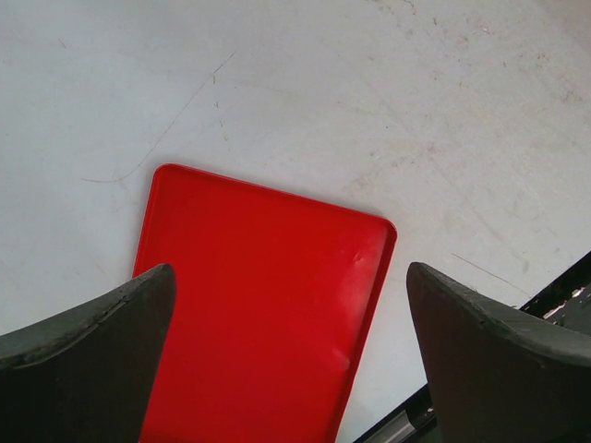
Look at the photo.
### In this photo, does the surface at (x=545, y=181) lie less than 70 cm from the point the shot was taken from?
Yes

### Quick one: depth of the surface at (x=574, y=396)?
It's 6.0 cm away.

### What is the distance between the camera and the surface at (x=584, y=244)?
That's 31.7 cm.

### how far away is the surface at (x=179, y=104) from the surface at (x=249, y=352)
Roughly 21.5 cm.

